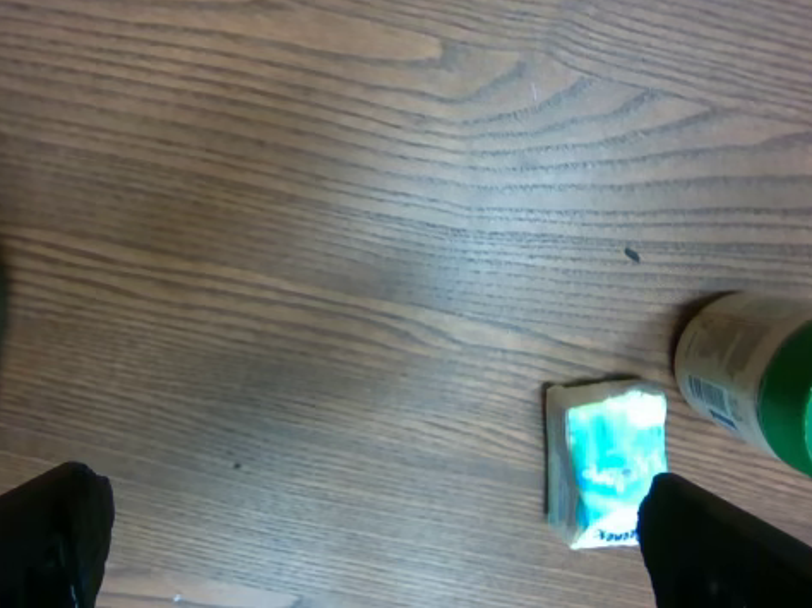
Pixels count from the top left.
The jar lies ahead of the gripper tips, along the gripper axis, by 9.9 centimeters.
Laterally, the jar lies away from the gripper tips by 15.4 centimeters to the right.
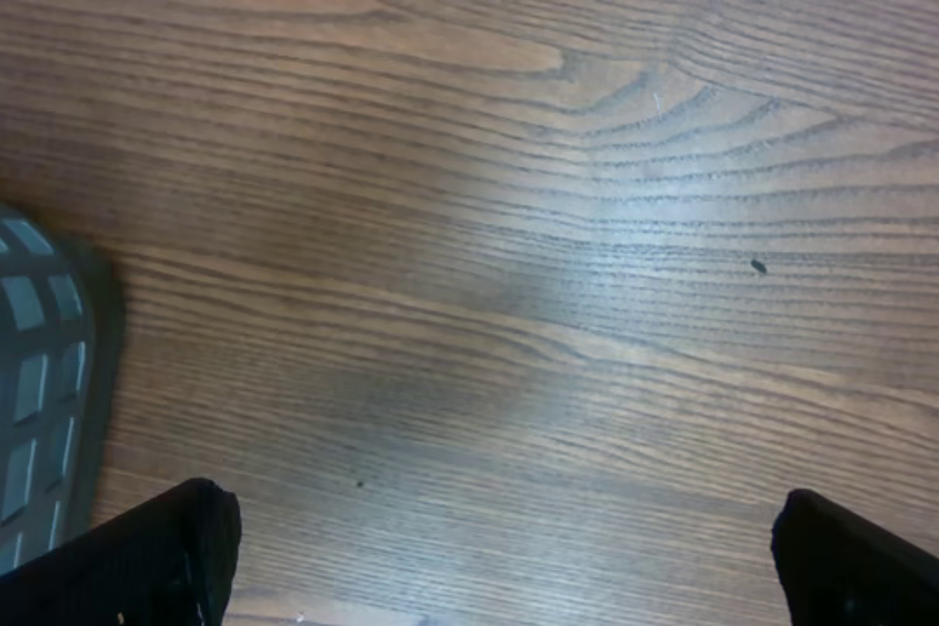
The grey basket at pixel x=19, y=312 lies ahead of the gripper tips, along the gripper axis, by 9.1 centimeters.
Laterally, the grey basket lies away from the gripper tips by 15.5 centimeters to the left.
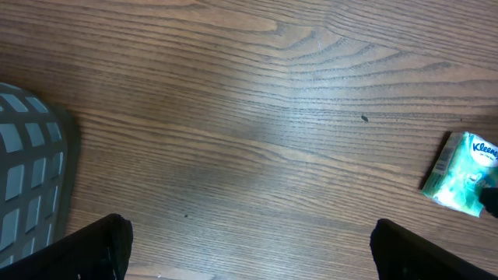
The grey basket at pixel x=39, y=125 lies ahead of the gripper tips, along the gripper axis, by 10.4 centimeters.
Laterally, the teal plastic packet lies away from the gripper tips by 21.4 centimeters to the right.
